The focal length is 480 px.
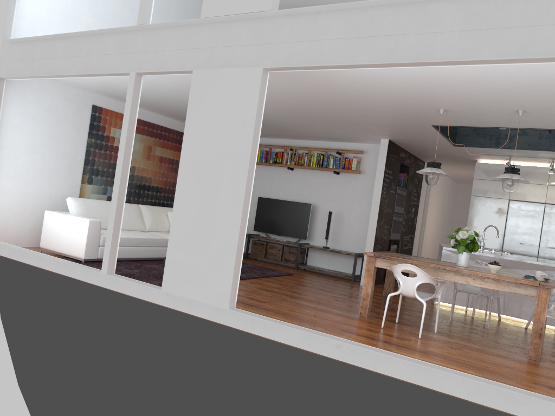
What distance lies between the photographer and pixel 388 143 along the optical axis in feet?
26.6

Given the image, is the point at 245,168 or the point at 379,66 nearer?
the point at 379,66

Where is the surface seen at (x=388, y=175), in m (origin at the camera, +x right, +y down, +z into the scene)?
(1.92, -0.57, 8.30)

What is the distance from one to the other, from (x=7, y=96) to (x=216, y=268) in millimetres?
4458

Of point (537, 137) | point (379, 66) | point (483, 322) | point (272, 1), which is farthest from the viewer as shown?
point (537, 137)

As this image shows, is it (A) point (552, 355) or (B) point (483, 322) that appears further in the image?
(B) point (483, 322)

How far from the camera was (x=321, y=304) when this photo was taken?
588 cm

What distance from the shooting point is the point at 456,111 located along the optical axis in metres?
5.62

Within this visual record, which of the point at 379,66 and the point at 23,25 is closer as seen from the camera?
the point at 379,66

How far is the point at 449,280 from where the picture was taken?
5027mm

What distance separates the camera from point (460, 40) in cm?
338

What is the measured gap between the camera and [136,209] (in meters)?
7.80

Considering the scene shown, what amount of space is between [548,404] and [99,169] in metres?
7.08

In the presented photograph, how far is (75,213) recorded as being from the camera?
678cm

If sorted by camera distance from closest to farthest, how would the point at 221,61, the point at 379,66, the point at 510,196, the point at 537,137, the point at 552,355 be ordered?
the point at 379,66 → the point at 221,61 → the point at 552,355 → the point at 537,137 → the point at 510,196

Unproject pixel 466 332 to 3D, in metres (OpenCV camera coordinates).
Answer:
(2.12, 1.40, 5.40)

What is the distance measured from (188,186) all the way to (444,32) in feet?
8.16

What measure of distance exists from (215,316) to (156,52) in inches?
107

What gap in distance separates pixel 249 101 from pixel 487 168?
6072 mm

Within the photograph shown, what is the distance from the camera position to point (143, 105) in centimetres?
820

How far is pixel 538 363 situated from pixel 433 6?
3332 mm

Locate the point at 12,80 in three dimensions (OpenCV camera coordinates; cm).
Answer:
(-365, -176, 661)

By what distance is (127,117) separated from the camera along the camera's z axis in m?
4.94
